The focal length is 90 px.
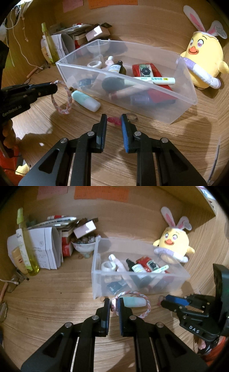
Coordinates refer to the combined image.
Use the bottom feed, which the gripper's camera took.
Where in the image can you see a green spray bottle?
[27,247]

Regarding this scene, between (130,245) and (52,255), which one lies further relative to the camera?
(130,245)

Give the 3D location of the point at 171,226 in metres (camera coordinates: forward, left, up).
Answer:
(0.303, -0.276, 0.254)

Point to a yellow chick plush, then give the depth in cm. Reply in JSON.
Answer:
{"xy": [174, 244], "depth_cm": 28.2}

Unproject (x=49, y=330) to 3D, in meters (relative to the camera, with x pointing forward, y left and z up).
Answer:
(0.111, 0.123, -0.099)

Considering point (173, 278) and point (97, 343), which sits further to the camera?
point (173, 278)

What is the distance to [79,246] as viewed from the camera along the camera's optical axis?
0.255 m

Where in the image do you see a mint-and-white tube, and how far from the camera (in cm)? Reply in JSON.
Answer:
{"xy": [134, 302], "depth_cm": 17.4}

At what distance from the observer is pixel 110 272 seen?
13.8cm

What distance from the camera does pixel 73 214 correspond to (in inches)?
9.72

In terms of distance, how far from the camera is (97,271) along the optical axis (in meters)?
0.133

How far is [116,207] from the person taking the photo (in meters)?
0.263

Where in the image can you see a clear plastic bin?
(98, 275)

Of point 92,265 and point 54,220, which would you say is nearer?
point 92,265

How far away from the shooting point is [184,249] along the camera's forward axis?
269mm

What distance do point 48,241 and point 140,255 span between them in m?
0.294

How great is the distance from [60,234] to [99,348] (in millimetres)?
297

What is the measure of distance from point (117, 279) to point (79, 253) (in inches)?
8.94

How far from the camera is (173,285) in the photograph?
19.9 centimetres

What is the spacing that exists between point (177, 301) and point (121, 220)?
1.145 ft

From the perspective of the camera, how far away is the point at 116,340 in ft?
0.415
